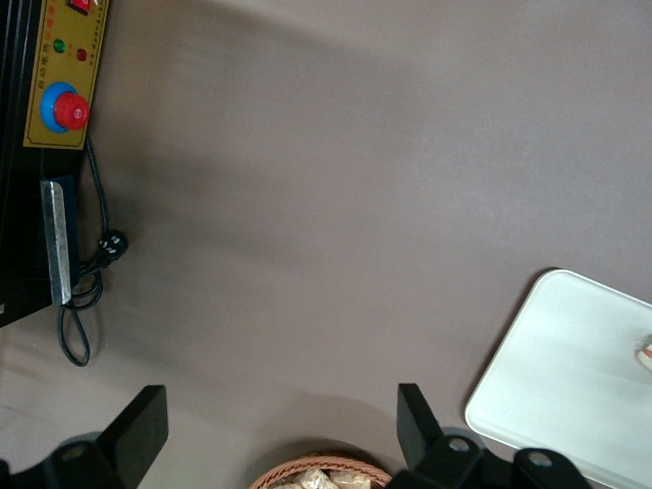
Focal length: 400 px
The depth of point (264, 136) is 49.0 centimeters.
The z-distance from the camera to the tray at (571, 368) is 52.7 centimeters.
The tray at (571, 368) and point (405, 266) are 26.5 centimeters apart.
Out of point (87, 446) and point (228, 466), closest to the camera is point (87, 446).
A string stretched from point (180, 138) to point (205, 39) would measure 12.1 centimeters.
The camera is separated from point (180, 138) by 49.5 centimeters.
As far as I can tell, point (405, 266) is 51.2 centimeters from the camera.
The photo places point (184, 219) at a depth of 51.6 centimeters.
